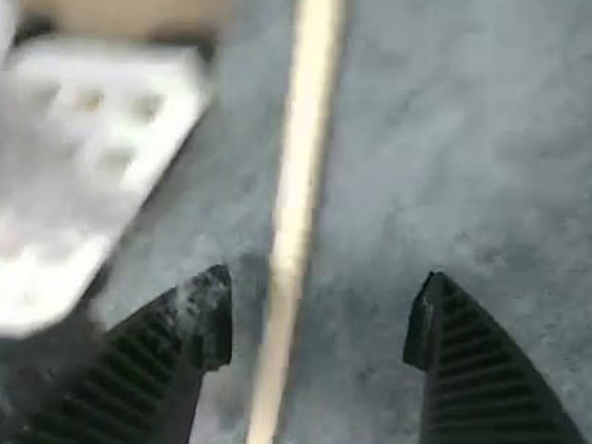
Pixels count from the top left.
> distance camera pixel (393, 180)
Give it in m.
roughly 0.126 m
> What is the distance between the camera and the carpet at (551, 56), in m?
roughly 0.117 m
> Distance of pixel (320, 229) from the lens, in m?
roughly 0.130 m
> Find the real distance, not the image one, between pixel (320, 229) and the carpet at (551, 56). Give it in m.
roughly 0.053 m
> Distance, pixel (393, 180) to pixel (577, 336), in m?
roughly 0.052 m
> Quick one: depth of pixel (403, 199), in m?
roughly 0.128 m
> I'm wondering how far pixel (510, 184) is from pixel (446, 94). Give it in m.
roughly 0.022 m
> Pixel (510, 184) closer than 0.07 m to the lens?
no
